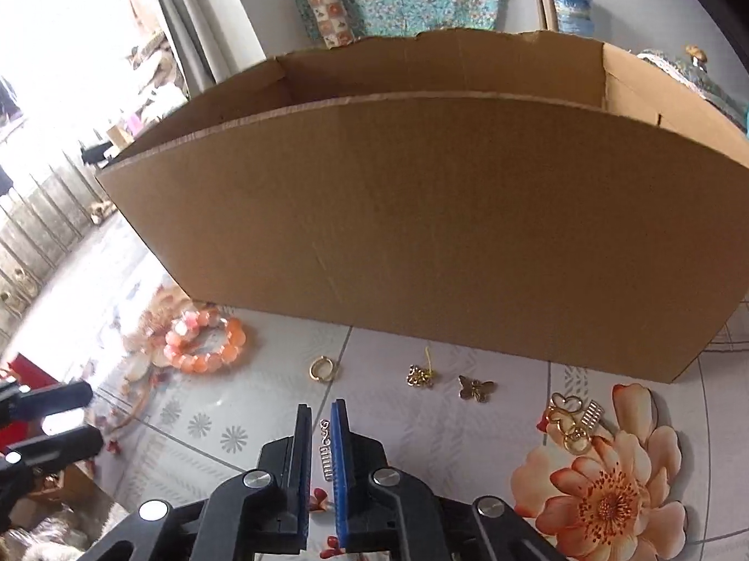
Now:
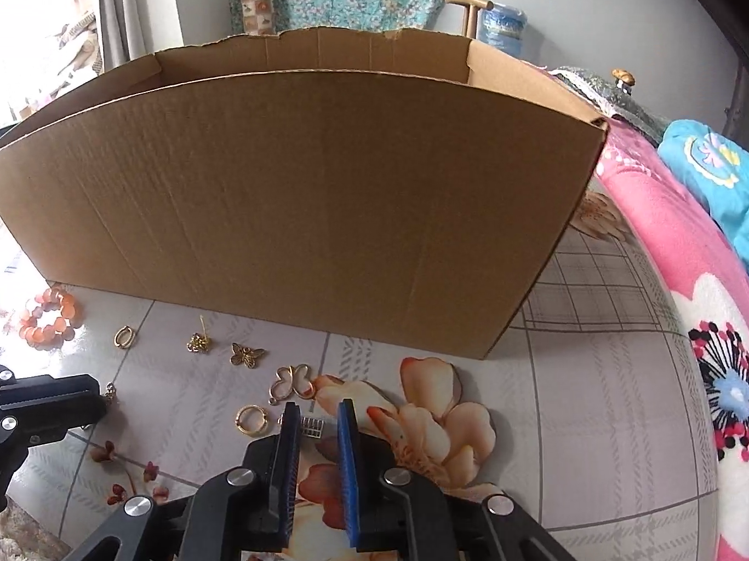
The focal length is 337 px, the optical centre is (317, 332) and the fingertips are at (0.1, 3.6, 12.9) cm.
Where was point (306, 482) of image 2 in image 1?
[543, 515]
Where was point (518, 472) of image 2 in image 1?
[695, 489]
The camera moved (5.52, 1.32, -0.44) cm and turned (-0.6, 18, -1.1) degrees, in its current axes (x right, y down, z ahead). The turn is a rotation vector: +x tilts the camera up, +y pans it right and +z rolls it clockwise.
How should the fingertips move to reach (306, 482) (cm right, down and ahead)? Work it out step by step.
Match in image 1: (543, 515)
Lens distortion: too large to triangulate
Depth by eye ≈ 11.8 cm
Right of the camera ≈ -0.4 cm
Down from the camera ≈ 5.7 cm
From the fingertips = (right, down, depth) - fingertips = (-0.4, 5.7, 11.8) - (0.1, 3.6, 12.9) = (-0.5, 2.1, -1.1) cm
Between the fingers? maybe
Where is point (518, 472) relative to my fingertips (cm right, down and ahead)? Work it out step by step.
Match in image 1: (695, 489)
Lens distortion: too large to triangulate
Depth by eye ≈ 11.0 cm
Right of the camera ≈ 8.1 cm
Down from the camera ≈ 5.6 cm
From the fingertips = (right, down, depth) - fingertips = (8.1, 5.6, 11.0) - (0.1, 3.6, 12.9) = (8.0, 2.0, -1.9) cm
Between the fingers? no
